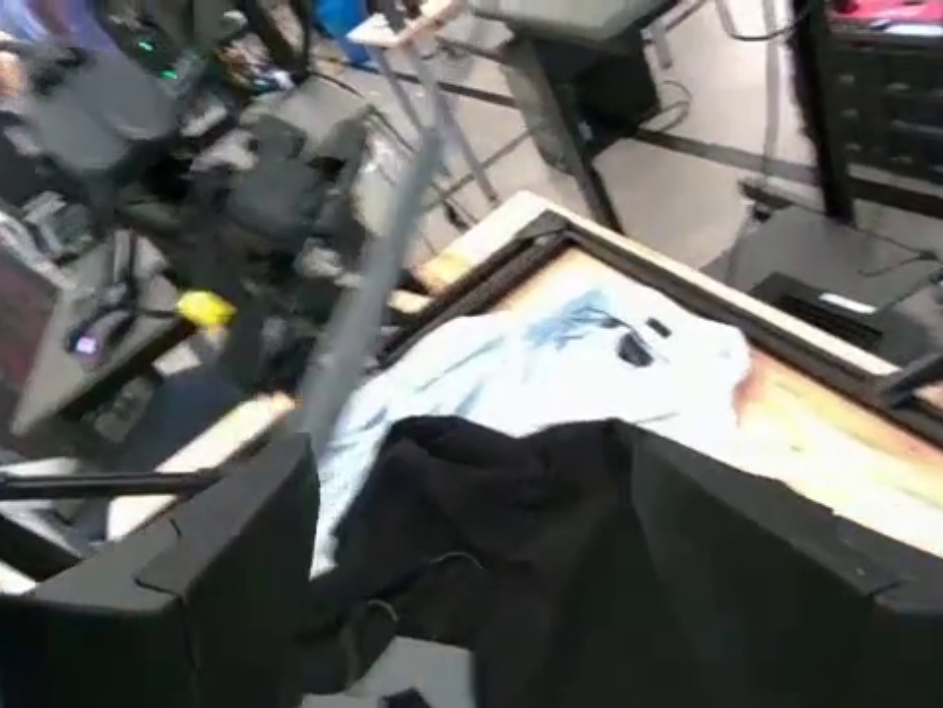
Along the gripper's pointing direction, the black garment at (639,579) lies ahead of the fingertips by 273 millimeters.
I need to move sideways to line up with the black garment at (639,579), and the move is 144 millimeters to the right.
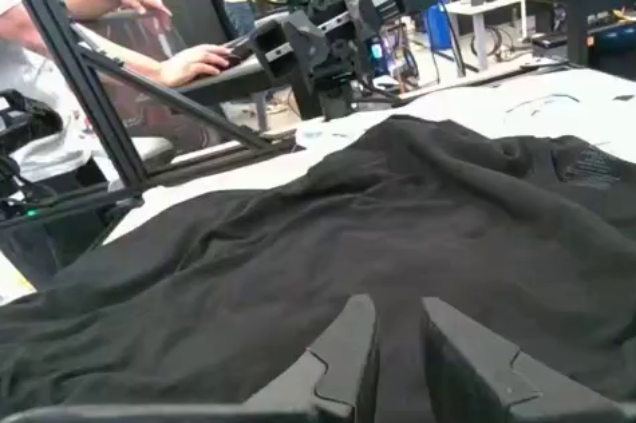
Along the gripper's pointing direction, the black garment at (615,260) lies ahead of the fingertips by 161 millimeters.
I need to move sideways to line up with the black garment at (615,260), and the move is 154 millimeters to the right.
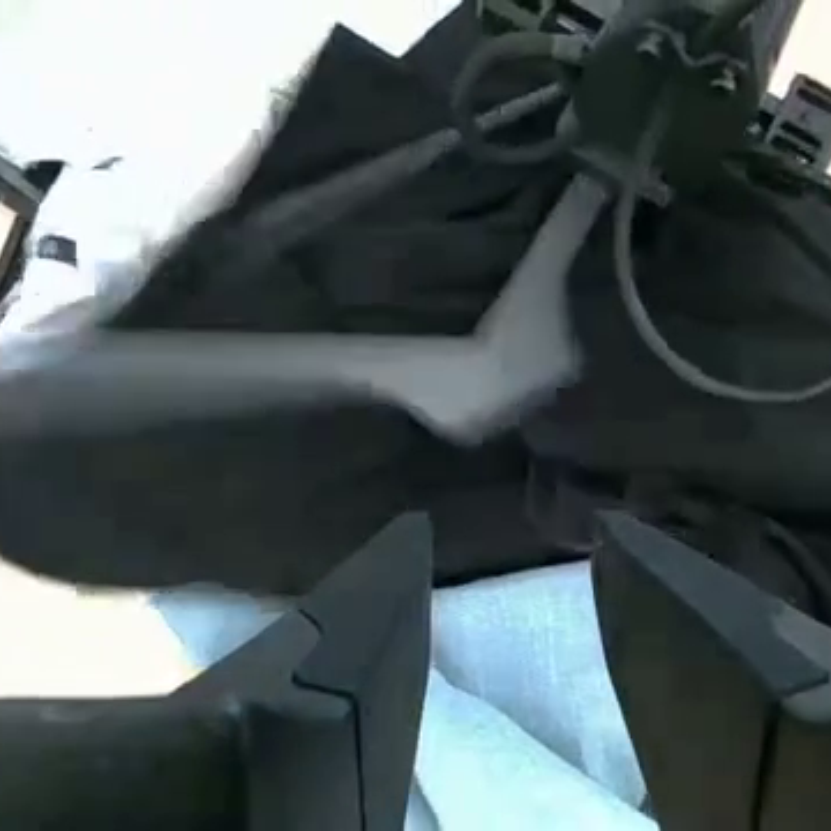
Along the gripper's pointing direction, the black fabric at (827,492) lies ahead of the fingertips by 202 millimeters.
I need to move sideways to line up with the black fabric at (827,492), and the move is 155 millimeters to the right.
